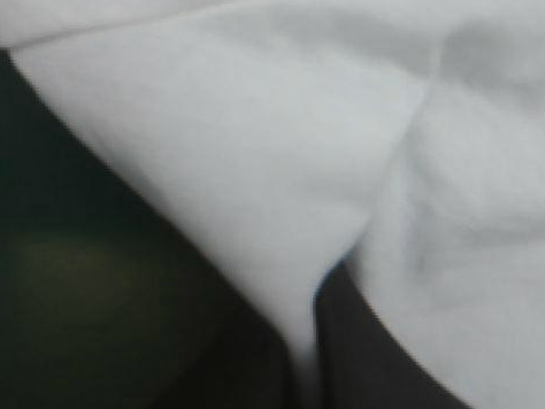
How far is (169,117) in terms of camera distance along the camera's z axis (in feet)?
0.342

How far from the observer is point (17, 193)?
4.25 inches

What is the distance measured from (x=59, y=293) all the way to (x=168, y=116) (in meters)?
0.041

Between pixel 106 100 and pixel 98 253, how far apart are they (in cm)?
3.0

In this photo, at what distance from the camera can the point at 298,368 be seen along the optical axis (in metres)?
0.102

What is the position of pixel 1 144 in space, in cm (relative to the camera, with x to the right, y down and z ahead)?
(-4.8, -1.1, 10.5)

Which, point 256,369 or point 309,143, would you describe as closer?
point 256,369

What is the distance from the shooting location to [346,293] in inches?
3.94

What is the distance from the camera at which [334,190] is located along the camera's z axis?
4.40 inches

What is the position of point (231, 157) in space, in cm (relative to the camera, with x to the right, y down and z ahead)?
(-0.8, -0.9, 10.7)

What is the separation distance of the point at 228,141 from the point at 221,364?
0.138 ft

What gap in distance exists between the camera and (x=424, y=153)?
0.379 feet

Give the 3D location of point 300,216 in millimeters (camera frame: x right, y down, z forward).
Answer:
(5, 2, 111)

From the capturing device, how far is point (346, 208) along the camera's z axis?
0.113m

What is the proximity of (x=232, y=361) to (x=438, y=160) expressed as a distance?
0.199 ft

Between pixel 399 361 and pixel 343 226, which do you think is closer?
pixel 399 361

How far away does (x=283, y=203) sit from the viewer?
110 mm

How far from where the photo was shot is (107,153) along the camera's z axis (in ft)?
0.349

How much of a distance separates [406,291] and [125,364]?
0.195ft

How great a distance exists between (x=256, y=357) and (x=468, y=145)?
0.211 feet
